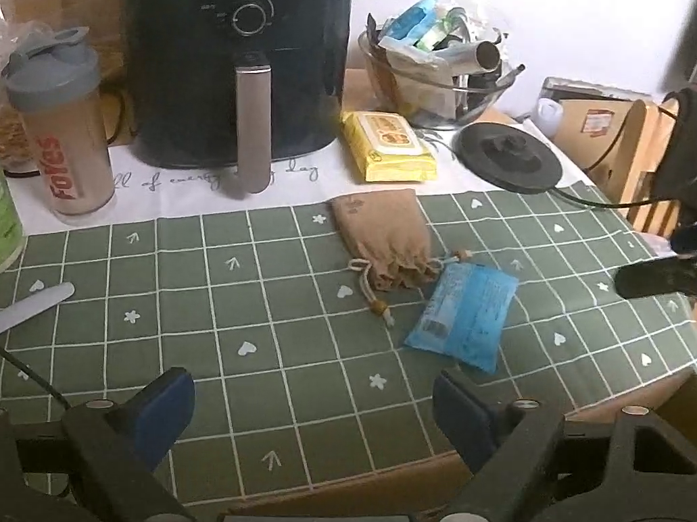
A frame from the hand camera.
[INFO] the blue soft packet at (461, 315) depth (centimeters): 43
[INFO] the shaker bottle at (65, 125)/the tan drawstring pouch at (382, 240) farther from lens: tan drawstring pouch
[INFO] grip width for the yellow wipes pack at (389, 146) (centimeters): 10
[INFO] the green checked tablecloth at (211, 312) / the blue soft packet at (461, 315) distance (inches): 9
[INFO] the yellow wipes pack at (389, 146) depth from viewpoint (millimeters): 565
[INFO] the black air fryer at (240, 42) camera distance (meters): 0.44
